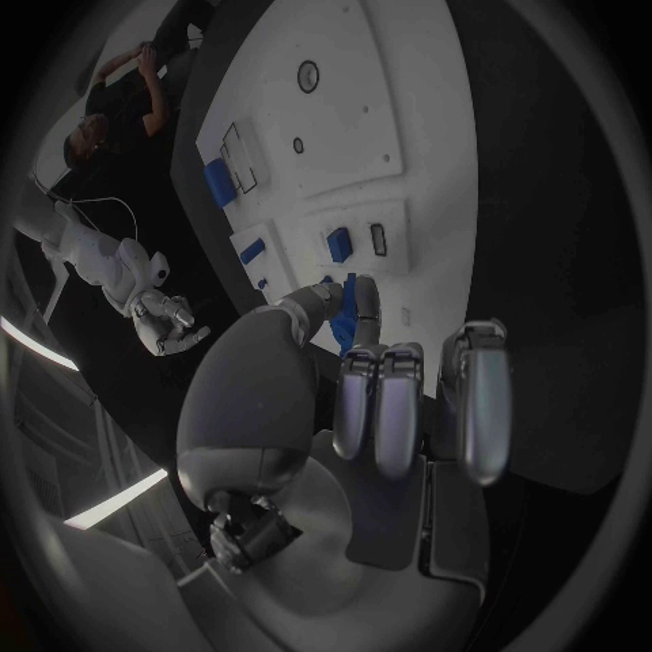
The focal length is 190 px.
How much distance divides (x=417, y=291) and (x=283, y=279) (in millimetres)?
188

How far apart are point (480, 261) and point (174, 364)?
148.9 cm

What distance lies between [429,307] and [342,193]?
114 mm

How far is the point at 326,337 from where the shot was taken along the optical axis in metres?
0.305

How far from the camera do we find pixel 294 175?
0.505ft

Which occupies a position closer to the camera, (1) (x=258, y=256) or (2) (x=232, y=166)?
(2) (x=232, y=166)

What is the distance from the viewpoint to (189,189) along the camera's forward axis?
1.179 feet

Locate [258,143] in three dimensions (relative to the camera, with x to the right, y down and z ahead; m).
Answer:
(-0.078, -0.166, 0.158)

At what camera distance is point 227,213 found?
29.0cm

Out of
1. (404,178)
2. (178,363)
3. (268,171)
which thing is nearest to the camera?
(404,178)

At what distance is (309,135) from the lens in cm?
11.9

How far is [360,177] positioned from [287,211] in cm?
11.0

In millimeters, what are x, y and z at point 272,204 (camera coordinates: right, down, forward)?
(-71, -125, 207)

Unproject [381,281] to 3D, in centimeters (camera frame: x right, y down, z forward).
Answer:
(5.2, -3.6, 17.6)

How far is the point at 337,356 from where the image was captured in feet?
1.078

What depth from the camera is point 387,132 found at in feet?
0.288

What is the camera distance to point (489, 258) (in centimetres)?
9.6

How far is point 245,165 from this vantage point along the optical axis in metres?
0.167

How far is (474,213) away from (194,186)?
1.759 ft

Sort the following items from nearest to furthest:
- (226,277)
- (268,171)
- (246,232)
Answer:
(268,171) < (246,232) < (226,277)

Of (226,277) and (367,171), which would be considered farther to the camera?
(226,277)

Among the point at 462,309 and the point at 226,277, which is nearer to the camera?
the point at 462,309

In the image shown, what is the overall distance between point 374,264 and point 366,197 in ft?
0.156
